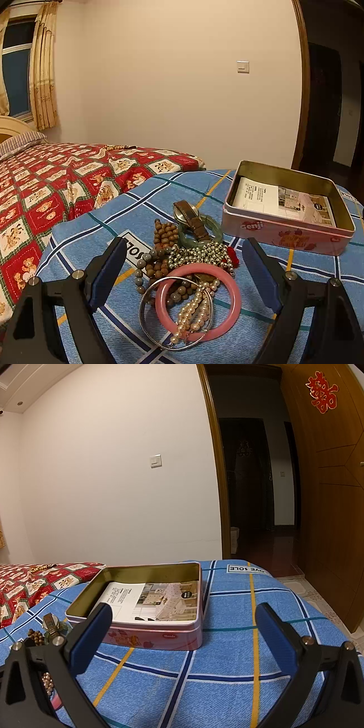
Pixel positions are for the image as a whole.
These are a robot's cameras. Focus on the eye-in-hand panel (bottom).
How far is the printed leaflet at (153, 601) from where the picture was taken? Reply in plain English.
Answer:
Somewhere near 278 millimetres.
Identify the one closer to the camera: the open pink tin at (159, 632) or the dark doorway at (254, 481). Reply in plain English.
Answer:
The open pink tin is closer.
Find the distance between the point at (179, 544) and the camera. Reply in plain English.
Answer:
Looks like 1344 millimetres.
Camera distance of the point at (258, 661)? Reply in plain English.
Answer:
About 141 millimetres from the camera.
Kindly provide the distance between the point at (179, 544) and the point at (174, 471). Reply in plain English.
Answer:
About 558 millimetres, straight-line.
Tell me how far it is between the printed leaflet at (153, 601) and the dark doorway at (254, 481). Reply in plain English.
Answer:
I get 2743 millimetres.
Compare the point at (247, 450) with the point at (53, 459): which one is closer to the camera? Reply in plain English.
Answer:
That's the point at (53, 459).
